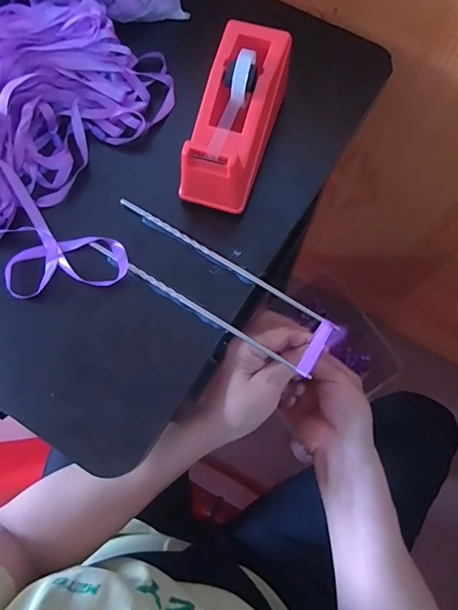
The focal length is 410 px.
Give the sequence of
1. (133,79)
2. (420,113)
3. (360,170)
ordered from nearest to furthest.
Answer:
(133,79) < (420,113) < (360,170)

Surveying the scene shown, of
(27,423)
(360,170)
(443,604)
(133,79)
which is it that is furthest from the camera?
(443,604)

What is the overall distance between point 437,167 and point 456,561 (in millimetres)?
1121

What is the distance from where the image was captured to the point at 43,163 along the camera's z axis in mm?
386

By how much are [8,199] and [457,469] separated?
1.307 meters

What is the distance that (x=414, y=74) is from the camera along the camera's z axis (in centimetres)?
47.1

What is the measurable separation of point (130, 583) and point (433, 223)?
2.117 ft

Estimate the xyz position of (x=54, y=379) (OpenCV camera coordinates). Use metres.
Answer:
(-0.141, 0.060, 0.333)

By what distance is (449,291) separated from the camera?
83.4cm

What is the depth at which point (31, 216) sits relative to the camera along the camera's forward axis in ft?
1.214

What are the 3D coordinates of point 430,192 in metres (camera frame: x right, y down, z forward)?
(0.300, -0.167, 0.614)

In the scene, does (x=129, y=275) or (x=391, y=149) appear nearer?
(x=129, y=275)

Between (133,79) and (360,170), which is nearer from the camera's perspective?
(133,79)

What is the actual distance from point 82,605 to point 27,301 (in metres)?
0.228

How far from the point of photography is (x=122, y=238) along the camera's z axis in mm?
375

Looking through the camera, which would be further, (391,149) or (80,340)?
(391,149)

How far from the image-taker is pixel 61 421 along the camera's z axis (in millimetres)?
323

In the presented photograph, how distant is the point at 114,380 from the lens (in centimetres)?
33.5

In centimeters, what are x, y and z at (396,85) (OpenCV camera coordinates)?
(19.9, -26.2, 49.3)

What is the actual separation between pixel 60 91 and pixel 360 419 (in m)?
0.415

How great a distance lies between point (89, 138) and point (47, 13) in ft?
0.421

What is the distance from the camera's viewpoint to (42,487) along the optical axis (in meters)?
0.358

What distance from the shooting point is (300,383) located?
1.357 feet
